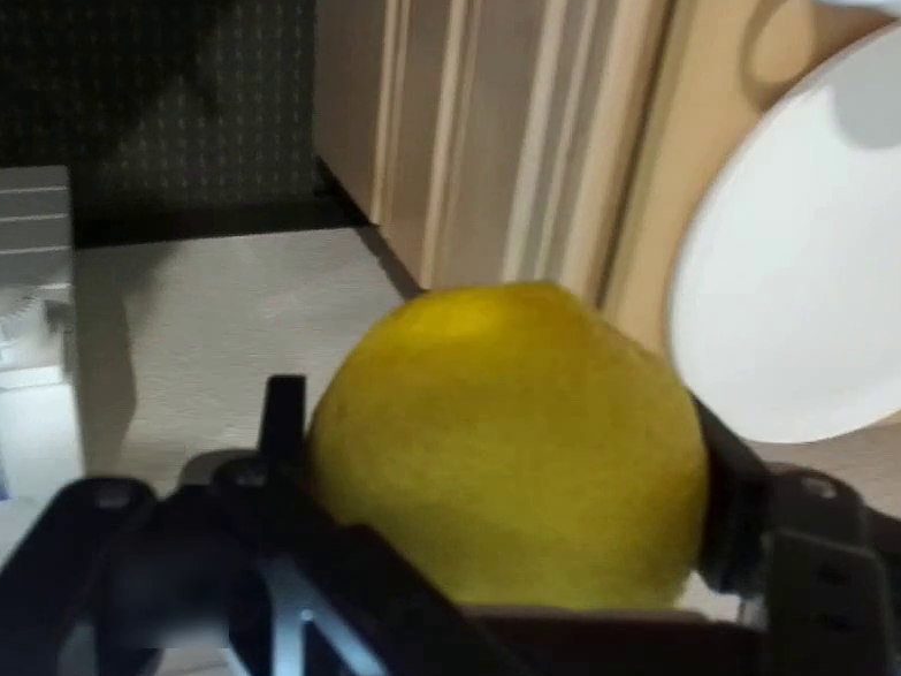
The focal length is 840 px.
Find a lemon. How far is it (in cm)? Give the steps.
Location: (503, 461)
Edges: (310, 446), (704, 446)
Size in the image = 704 - 310 = 394 px
True size ≈ 6.3 cm
Distance = focal length * true size / size in the image = 840 * 6.3 / 394 = 13.4 cm
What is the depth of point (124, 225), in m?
1.15
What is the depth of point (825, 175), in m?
0.46
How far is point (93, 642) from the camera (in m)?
0.09
